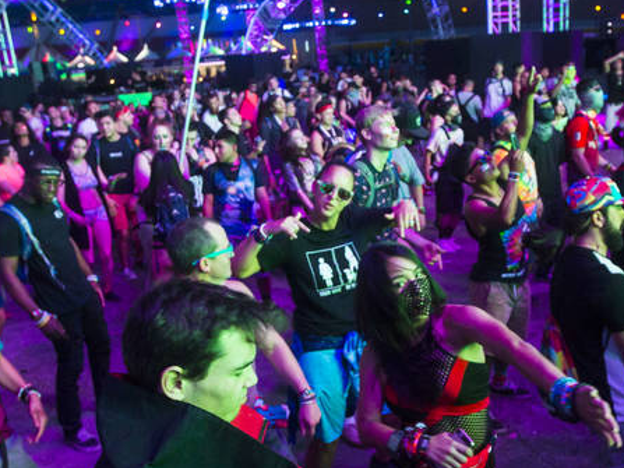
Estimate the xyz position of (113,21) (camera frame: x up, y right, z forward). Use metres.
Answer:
(18.17, -16.69, 56.45)

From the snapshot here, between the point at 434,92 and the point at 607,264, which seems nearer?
the point at 607,264

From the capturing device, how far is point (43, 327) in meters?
4.00

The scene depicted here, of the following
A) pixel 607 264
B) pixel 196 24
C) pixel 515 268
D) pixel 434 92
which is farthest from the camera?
pixel 196 24

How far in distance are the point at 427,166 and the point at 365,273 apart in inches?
316

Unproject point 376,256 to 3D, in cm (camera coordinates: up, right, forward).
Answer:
(-8, 25, 235)

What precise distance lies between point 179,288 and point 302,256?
6.30ft

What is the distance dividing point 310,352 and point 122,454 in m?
2.26

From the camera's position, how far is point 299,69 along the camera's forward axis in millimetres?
32822

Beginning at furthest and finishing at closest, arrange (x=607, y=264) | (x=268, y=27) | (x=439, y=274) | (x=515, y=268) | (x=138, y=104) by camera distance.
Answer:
1. (x=268, y=27)
2. (x=138, y=104)
3. (x=439, y=274)
4. (x=515, y=268)
5. (x=607, y=264)

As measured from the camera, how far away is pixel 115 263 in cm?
892

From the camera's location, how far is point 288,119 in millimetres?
9945

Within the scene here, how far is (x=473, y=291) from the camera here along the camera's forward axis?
438cm

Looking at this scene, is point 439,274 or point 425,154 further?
point 425,154

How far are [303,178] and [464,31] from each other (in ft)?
175

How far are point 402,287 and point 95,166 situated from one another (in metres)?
6.47

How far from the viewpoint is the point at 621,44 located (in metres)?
15.0

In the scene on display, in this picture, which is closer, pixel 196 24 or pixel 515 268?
pixel 515 268

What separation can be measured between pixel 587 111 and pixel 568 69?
4.06 meters

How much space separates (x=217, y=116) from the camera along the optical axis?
36.7ft

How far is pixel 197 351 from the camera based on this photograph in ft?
4.79

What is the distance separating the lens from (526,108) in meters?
5.90

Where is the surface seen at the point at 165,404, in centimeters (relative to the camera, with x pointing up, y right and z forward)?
(-36, -31, 137)
